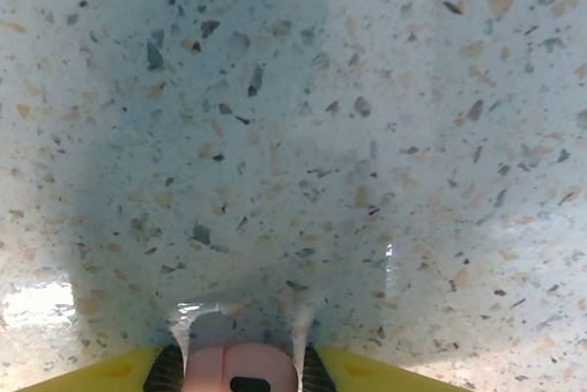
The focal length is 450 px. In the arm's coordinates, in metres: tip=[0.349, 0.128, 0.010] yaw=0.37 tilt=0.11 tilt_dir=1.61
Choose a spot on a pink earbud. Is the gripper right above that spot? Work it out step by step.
Pink earbud: pixel (241, 383)
Going straight down, the gripper lands at: (238, 369)
Offset right in the picture ≈ 0.001 m
Offset up in the picture ≈ 0.004 m
Picture right, in the arm's axes = (cos(yaw), sin(yaw)) = (cos(0.37), sin(0.37)) = (0.932, 0.362)
Picture up, in the arm's axes = (-sin(yaw), cos(yaw)) = (-0.362, 0.932)
Move = offset right × picture right + offset up × picture up = 0.001 × (0.932, 0.362) + 0.004 × (-0.362, 0.932) = (-0.001, 0.004) m
Target = tip + move = (0.349, 0.128) + (-0.001, 0.004) = (0.348, 0.132) m
Distance to move = √((-0.001)² + 0.004²) = 0.004 m
Lined up (within 0.02 m)? 0.004 < 0.02, so yes
